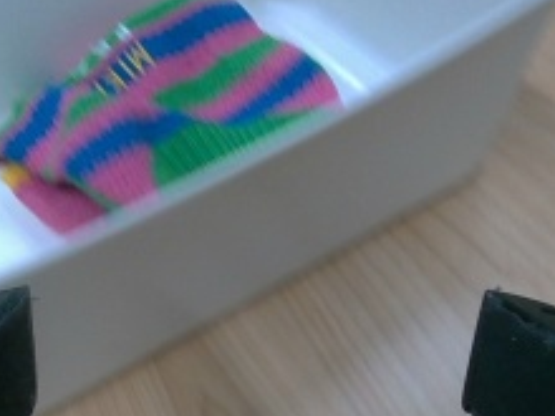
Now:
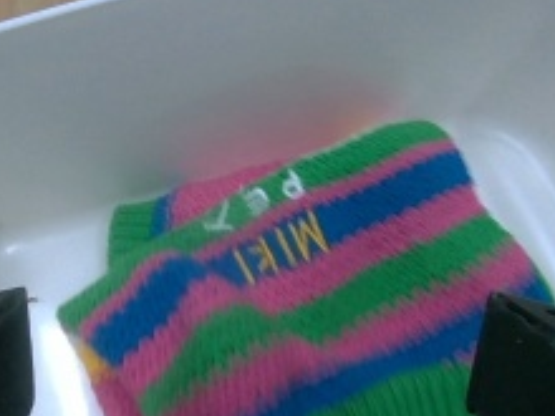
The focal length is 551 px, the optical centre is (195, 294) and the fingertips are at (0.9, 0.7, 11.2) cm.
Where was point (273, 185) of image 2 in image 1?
[110, 35]
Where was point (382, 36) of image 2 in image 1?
out of view
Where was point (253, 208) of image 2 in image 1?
[101, 53]
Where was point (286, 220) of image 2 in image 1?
[123, 53]
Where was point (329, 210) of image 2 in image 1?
[151, 41]
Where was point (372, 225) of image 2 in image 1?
[184, 46]
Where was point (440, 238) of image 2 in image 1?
[237, 51]
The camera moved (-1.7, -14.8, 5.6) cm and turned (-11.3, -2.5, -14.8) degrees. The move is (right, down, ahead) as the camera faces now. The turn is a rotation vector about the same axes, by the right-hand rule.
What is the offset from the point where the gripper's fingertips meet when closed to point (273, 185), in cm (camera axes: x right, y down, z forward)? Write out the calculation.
Same point in image 1: (110, 35)
Lens distortion: small
Without the rotation = (110, 35) rotated by (11.3, 2.5, 14.8) degrees = (218, -123)
Disparity in y = -123 − 185 = -308 px
Pixels from centre = -123 − 294 = -417 px
Depth = (focal length × move down − pixels from centre × move ahead) ÷ disparity = (551 × (-14.8) − (-417) × 5.6) ÷ (-308) = (-8154.8 − (-2335.2)) ÷ (-308) = -5819.6 ÷ (-308) = 18.9 cm
Right of the camera = (x − centre x) × depth ÷ focal length = (273 − 195) × 18.9 ÷ 551 = 2.7 cm
Down from the camera = (y − centre y) × depth ÷ focal length = (185 − 294) × 18.9 ÷ 551 = -3.7 cm
Offset = (right, down, depth) − fingertips = (2.7, -3.7, 18.9) − (0.9, 0.7, 11.2) = (1.8, -4.4, 7.7) cm
Between the fingers? no
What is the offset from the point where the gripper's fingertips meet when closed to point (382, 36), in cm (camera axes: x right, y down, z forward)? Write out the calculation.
Same point in image 1: out of view, so can't triangulate
Depth by eye ≈ 19.1 cm
Right of the camera = (x − centre x) × depth ÷ focal length = (382 − 195) × 19.1 ÷ 551 = 6.5 cm
Down from the camera = (y − centre y) × depth ÷ focal length = (36 − 294) × 19.1 ÷ 551 = -8.9 cm
Offset = (right, down, depth) − fingertips = (6.5, -8.9, 19.1) − (0.9, 0.7, 11.2) = (5.6, -9.6, 7.9) cm
Between the fingers? no
